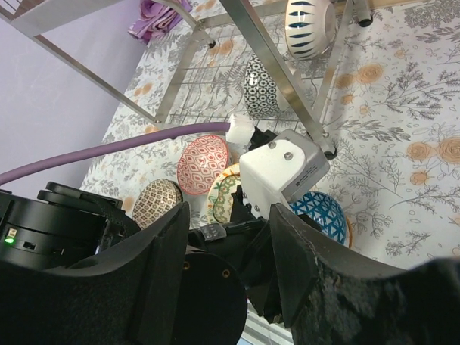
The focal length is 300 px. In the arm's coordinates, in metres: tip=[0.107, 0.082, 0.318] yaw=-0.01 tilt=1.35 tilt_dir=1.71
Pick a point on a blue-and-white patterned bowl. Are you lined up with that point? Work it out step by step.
Blue-and-white patterned bowl: pixel (311, 23)
Going straight down, the gripper lands at: (360, 264)
Offset right in the image ≈ 0.010 m, ignoring height (the point only appears left of the landing spot because of the viewpoint)
Offset up in the image ≈ 0.336 m
Image right, in the arm's axes = (cos(yaw), sin(yaw)) = (cos(-0.01), sin(-0.01)) = (1.000, -0.010)
Image up, in the arm's axes = (-sin(yaw), cos(yaw)) = (0.010, 1.000)
Move = offset right × image right + offset up × image up = 0.010 × (1.000, -0.010) + 0.336 × (0.010, 1.000) = (0.013, 0.336) m
Goal = tip + move = (0.107, 0.082) + (0.013, 0.336) = (0.120, 0.418) m
Length of the move = √(0.013² + 0.336²) = 0.336 m
Lined up (within 0.02 m)? 0.336 ≥ 0.02, so no
